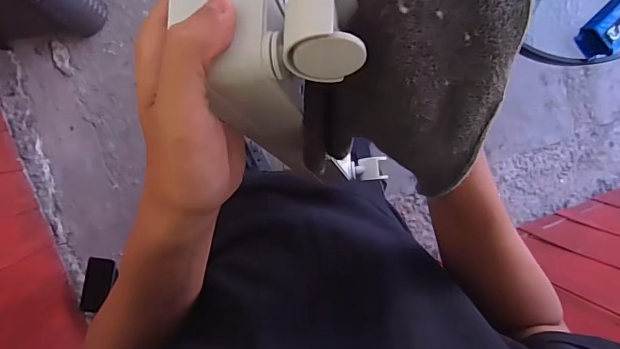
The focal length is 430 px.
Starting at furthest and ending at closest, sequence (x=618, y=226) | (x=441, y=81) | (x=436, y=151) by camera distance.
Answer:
(x=618, y=226) → (x=436, y=151) → (x=441, y=81)

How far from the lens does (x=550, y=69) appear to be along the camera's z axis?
164.6 centimetres

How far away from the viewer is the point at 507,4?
0.18m

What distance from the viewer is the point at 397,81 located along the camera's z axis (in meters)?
0.19

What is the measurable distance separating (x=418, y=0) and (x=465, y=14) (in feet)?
0.08

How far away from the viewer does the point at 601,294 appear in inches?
46.75

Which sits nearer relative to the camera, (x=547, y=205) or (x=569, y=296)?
(x=569, y=296)

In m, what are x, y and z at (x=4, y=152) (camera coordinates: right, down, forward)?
(-0.938, -0.068, 1.350)

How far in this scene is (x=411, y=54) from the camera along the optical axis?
0.18 meters

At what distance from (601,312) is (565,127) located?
0.86 m

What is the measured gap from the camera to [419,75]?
191 millimetres

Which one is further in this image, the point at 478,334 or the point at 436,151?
the point at 478,334

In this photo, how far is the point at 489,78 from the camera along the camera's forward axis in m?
0.20

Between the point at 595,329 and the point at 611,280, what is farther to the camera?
the point at 611,280

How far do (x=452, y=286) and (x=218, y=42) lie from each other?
0.24 metres

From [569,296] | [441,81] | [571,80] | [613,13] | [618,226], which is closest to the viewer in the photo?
[441,81]

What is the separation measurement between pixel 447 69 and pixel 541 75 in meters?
1.69

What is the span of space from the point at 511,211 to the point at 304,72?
1.74 metres

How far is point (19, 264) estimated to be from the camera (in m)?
1.20

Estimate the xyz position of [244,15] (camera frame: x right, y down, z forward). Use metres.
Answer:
(-0.029, -0.070, 0.191)

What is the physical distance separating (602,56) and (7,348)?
146.9 centimetres

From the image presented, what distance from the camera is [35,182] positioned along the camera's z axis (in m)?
1.44

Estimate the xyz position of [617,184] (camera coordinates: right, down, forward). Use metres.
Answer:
(1.273, 0.039, 1.784)
